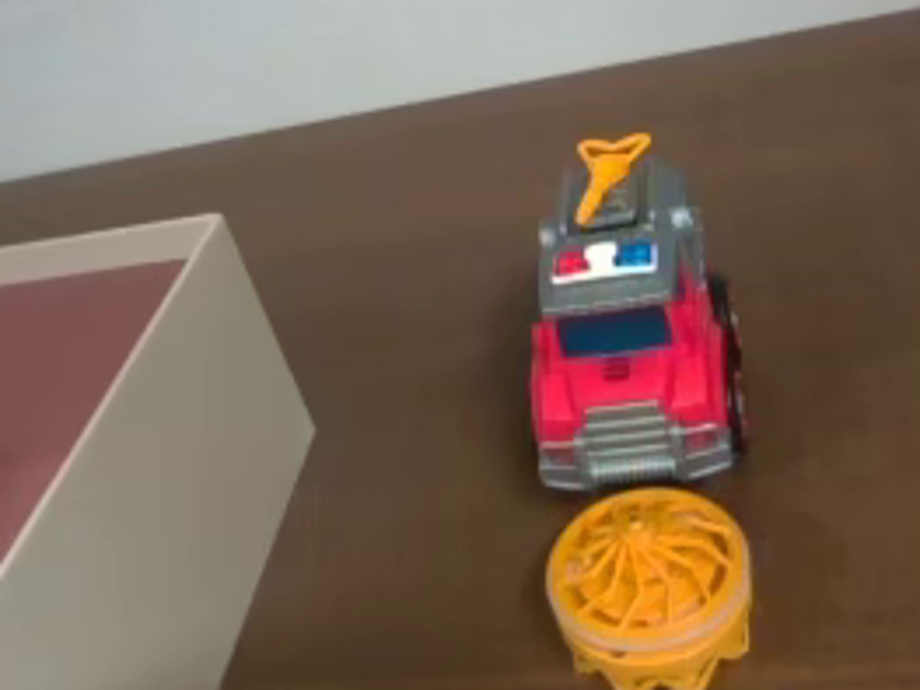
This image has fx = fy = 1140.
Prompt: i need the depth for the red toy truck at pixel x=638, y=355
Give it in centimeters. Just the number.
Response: 32.5

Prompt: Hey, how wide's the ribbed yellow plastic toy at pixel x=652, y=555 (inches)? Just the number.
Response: 2.0

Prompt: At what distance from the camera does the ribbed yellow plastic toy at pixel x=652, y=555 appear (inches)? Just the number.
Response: 11.2

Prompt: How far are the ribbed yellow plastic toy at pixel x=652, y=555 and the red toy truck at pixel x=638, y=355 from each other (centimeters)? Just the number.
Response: 6.1

